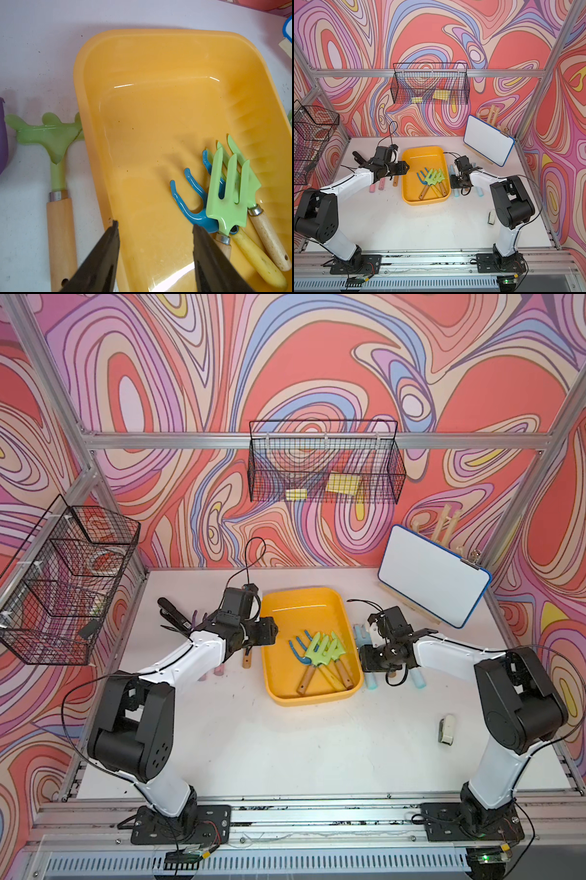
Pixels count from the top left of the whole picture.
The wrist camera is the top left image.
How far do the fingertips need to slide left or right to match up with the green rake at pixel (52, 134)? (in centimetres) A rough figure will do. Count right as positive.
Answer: -11
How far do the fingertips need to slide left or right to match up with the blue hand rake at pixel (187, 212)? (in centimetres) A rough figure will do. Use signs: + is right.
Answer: 4
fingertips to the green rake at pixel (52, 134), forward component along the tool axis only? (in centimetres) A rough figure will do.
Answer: 10
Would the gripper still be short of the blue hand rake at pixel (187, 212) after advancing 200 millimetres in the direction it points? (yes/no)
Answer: no
